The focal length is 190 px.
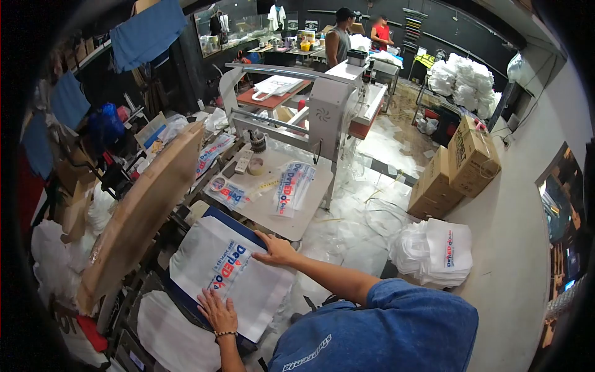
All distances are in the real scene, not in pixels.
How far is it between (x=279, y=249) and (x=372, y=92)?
1128 mm

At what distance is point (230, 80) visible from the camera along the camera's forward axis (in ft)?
3.428

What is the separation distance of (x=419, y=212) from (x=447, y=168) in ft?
1.622

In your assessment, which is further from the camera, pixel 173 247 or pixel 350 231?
pixel 350 231

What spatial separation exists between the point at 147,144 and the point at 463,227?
270.5 centimetres

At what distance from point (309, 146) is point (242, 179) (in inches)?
16.61

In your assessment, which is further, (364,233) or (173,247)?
(364,233)

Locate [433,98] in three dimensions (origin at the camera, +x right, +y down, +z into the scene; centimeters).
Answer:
(229.5, -160.6, 265.8)

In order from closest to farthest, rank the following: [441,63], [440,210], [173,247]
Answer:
[173,247] → [440,210] → [441,63]

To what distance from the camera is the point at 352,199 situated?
1661mm

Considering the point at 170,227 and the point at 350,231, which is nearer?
the point at 170,227

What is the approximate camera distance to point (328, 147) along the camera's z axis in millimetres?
991

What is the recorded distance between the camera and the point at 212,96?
93.67 inches

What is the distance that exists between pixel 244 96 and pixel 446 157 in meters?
1.646

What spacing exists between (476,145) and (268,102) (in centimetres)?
143.4

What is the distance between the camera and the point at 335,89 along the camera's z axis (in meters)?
0.764

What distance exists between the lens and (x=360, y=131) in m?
1.013

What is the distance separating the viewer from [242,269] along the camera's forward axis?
53.9 centimetres

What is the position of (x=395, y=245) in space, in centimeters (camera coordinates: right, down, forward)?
(50.6, 34.0, 98.7)

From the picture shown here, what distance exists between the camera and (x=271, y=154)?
96.9 cm

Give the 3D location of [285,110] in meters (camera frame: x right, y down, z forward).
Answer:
(-0.225, -0.744, 1.762)

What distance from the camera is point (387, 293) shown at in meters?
0.291

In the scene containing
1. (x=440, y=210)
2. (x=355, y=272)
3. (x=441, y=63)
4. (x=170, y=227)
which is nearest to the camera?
(x=355, y=272)
